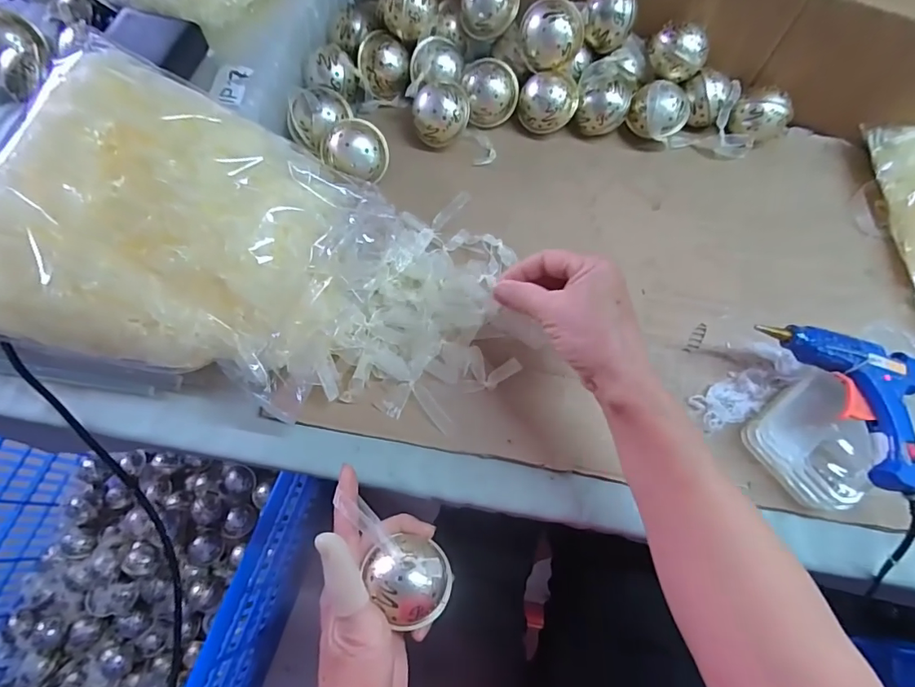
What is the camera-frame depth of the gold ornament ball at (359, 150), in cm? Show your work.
Edge pixels: (324, 138), (388, 164)
Actual span across the line of sight ≈ 6.6 cm
Apparent span = sqrt((388 - 324)^2 + (164 - 138)^2) = 69 px
Focal length ≈ 480 px
Depth = focal length * actual span / apparent span = 480 * 6.6 / 69 = 45.9 cm
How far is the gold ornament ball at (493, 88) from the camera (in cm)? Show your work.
Edge pixels: (489, 57), (489, 128)
Actual span across the line of sight ≈ 7.4 cm
Apparent span = 128 - 57 = 71 px
Depth = focal length * actual span / apparent span = 480 * 7.4 / 71 = 50.0 cm
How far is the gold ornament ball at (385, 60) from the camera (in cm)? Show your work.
Edge pixels: (381, 29), (381, 99)
Actual span across the line of sight ≈ 7.1 cm
Apparent span = 99 - 29 = 70 px
Depth = focal length * actual span / apparent span = 480 * 7.1 / 70 = 48.7 cm
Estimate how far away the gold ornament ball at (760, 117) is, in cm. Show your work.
Edge pixels: (730, 115), (793, 114)
Actual span across the line of sight ≈ 6.5 cm
Apparent span = sqrt((793 - 730)^2 + (115 - 114)^2) = 63 px
Depth = focal length * actual span / apparent span = 480 * 6.5 / 63 = 49.5 cm
